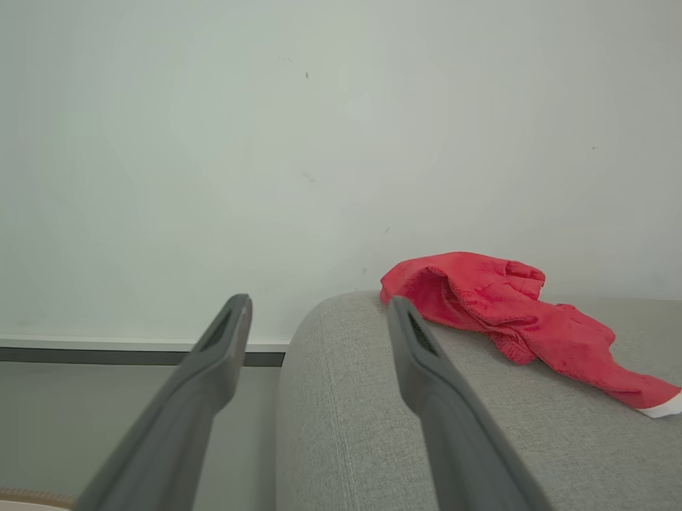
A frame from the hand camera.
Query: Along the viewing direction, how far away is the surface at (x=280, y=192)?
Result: 0.629 meters
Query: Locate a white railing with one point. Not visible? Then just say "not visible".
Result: not visible
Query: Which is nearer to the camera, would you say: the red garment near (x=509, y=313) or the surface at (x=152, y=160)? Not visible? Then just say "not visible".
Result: The red garment near (x=509, y=313)
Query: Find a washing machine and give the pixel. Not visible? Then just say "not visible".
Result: not visible
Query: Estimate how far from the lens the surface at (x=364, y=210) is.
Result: 0.668 meters
